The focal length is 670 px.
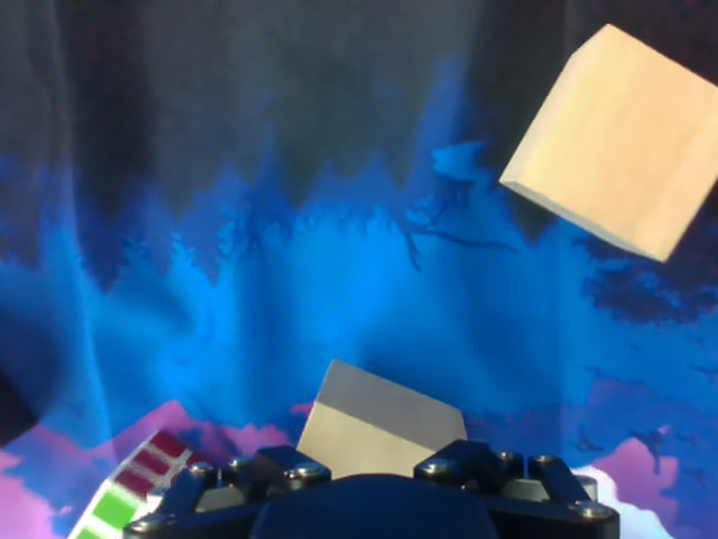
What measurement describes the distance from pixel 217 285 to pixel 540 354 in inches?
5.83

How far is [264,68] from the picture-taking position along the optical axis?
0.955ft

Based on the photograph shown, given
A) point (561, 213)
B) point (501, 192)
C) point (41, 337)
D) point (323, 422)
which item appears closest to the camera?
point (323, 422)

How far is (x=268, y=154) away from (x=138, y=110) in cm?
5.9

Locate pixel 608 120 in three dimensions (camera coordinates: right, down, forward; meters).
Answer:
(0.086, -0.051, 0.230)

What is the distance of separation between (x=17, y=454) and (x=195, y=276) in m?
0.122

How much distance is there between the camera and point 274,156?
0.971 ft

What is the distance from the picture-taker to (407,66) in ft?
0.938

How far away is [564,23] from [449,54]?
0.049 m

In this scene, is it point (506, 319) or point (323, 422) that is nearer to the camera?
point (323, 422)

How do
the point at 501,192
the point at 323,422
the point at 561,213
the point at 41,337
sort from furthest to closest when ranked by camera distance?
the point at 41,337, the point at 501,192, the point at 561,213, the point at 323,422

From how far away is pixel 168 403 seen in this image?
1.033 feet

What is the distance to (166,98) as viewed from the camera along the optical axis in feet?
0.970

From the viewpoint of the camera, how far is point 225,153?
0.976 feet

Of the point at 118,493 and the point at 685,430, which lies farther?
the point at 685,430

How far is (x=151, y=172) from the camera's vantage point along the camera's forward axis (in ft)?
0.986

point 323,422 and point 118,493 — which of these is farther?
point 118,493

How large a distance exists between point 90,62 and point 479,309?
0.656 feet

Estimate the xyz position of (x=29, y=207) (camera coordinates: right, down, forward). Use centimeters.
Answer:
(-14.6, -2.8, 30.7)

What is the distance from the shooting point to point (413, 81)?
0.941ft

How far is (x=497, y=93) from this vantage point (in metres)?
0.285

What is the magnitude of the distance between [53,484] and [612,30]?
1.013 ft

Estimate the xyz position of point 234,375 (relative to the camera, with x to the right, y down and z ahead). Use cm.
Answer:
(-5.7, 4.8, 31.1)
